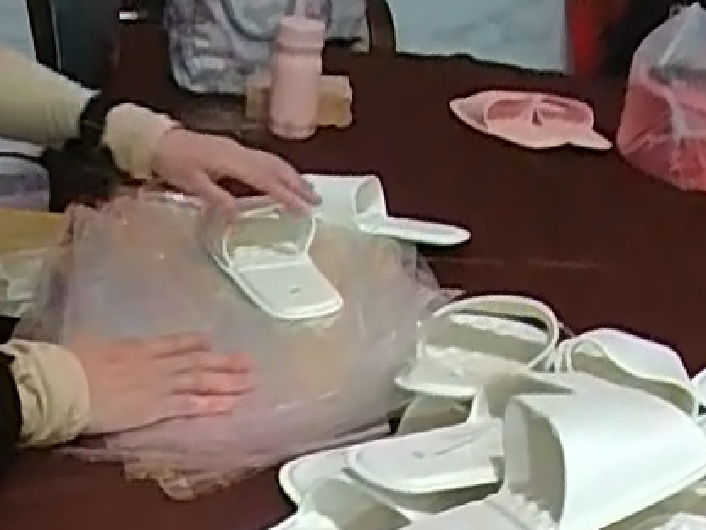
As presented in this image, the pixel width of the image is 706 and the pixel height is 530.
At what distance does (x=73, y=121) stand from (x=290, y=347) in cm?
40.8

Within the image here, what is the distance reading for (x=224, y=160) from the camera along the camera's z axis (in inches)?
36.80

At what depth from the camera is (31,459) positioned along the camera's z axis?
64.8 centimetres

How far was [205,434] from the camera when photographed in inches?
28.18

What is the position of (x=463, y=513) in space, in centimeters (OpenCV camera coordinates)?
(6.0, 13.6, 54.8)

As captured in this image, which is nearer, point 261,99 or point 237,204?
point 237,204

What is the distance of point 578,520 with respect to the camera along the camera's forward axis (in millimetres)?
493

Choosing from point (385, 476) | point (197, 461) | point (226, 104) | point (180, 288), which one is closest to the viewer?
point (385, 476)

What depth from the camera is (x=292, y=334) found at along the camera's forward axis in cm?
85.5

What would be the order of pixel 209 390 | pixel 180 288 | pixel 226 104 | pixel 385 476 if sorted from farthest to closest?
pixel 226 104, pixel 180 288, pixel 209 390, pixel 385 476

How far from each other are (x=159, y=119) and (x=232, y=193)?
98 mm

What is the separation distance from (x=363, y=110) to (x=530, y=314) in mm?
827

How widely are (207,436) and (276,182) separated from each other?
30.3 cm

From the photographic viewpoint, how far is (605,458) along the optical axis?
506 millimetres

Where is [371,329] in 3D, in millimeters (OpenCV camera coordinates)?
(15, 52, 815)

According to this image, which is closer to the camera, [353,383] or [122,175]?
[353,383]

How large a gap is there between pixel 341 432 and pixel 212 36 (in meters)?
1.144

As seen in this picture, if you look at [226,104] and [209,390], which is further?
[226,104]

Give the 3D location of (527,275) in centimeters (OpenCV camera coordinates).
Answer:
(19.4, 1.1, 112.2)

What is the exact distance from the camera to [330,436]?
698 mm

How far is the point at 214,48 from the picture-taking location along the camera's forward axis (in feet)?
5.648

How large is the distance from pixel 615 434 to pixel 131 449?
33.8 cm

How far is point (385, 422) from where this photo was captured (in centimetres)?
69.6
